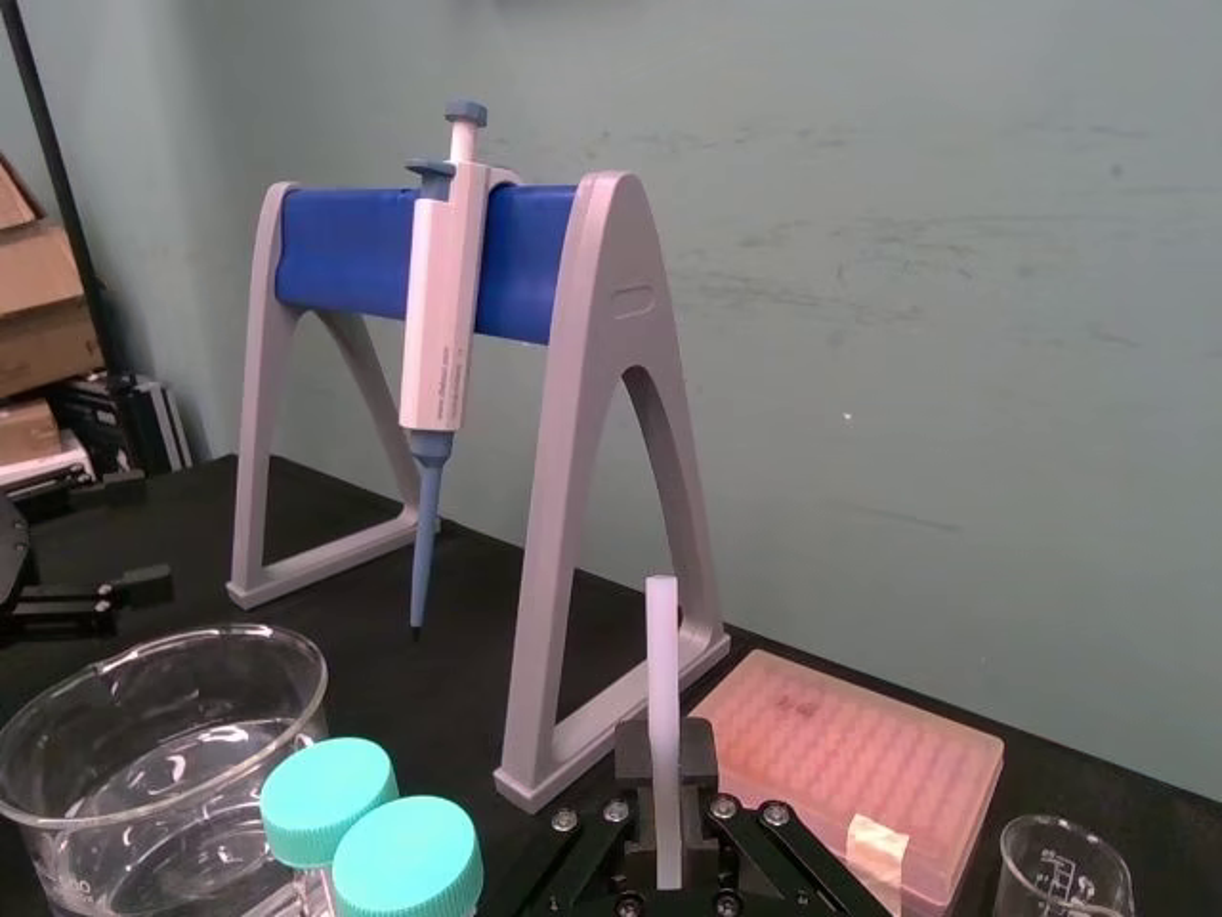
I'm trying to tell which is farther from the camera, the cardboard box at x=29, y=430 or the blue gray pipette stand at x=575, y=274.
The cardboard box
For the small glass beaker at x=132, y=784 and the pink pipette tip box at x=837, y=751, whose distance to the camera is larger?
The pink pipette tip box
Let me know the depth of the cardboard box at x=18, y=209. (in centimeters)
143.6 centimeters
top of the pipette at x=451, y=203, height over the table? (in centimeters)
28.6 centimeters
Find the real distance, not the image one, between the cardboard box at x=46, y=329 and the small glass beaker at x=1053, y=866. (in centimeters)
183.8 centimeters
